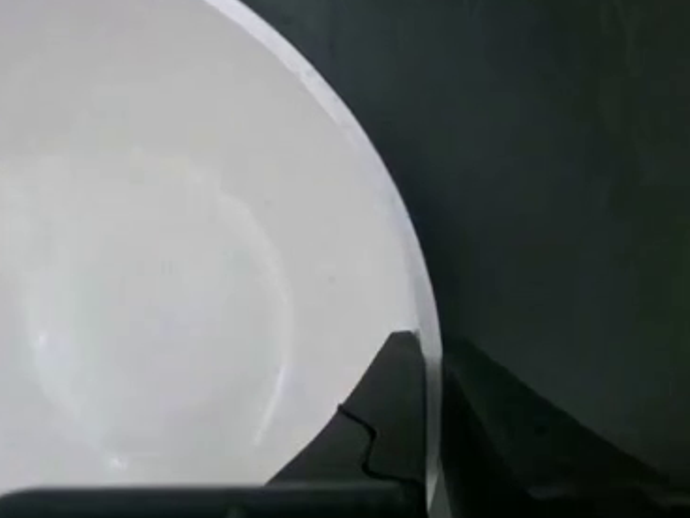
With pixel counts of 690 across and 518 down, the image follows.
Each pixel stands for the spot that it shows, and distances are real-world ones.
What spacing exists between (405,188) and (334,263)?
0.234 feet

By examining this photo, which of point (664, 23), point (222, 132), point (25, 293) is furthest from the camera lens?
point (664, 23)

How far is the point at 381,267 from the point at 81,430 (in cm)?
9.0

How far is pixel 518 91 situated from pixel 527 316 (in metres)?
0.070

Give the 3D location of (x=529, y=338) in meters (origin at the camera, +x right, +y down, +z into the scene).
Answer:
(0.059, 0.026, 0.193)

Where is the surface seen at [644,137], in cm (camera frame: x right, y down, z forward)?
(9.2, -3.7, 18.2)

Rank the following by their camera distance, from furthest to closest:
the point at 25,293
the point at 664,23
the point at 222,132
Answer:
the point at 664,23 → the point at 25,293 → the point at 222,132

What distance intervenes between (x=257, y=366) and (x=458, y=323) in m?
0.076

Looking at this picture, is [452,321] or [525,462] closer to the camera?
[525,462]

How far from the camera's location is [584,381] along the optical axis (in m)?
0.194

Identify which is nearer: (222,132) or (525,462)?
(525,462)

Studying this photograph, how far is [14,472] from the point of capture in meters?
0.149

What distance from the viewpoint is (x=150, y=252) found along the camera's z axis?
14.5 cm

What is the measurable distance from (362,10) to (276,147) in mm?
83

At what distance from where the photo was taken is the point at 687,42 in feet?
0.583

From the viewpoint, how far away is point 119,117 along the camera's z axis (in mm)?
134

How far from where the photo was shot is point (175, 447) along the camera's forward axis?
149 mm

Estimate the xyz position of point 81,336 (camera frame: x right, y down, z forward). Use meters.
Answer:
(-0.063, 0.019, 0.149)

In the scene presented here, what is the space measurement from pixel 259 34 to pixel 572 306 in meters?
0.133

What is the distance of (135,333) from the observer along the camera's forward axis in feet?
0.483

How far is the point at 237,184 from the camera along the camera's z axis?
13.6 cm

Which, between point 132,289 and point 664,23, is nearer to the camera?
point 132,289

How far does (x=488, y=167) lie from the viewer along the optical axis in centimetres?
18.6
